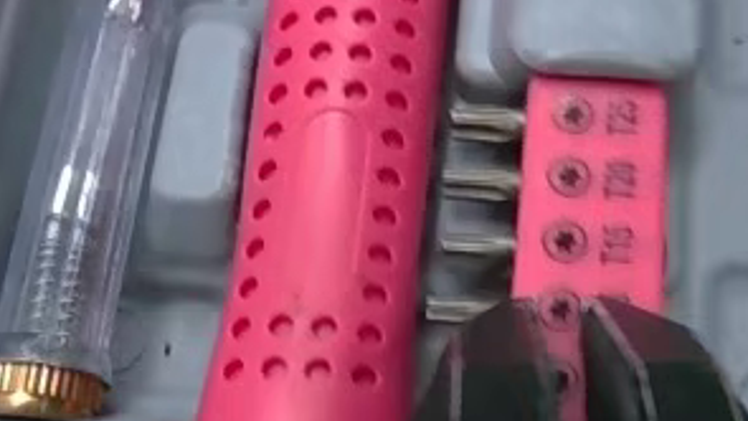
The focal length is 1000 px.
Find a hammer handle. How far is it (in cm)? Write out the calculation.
Location: (330, 158)
Edge pixels: (249, 122), (434, 156)
Span in pixels = √((434 − 249)² + (156 − 122)²) = 188 px
Actual span ≈ 2.1 cm
Depth = focal length × actual span ÷ span in pixels = 1000 × 2.1 ÷ 188 = 11.2 cm
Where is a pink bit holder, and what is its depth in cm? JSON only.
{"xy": [584, 168], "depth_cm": 10.9}
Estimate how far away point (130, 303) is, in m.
0.121
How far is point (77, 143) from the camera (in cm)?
12.3
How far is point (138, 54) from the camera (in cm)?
12.8
